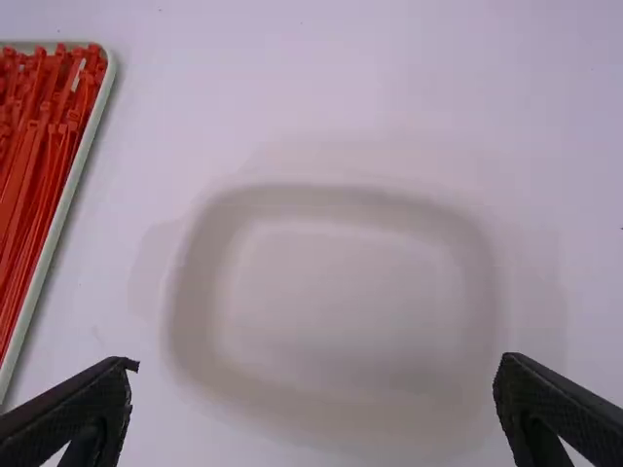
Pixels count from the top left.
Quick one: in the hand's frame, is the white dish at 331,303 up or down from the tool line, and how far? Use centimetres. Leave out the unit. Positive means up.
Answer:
-7.1
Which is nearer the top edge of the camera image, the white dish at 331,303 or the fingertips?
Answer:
the white dish at 331,303
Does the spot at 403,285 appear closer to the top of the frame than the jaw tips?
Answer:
yes
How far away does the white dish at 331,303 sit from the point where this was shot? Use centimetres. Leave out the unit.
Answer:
24.4
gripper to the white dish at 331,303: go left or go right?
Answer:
right
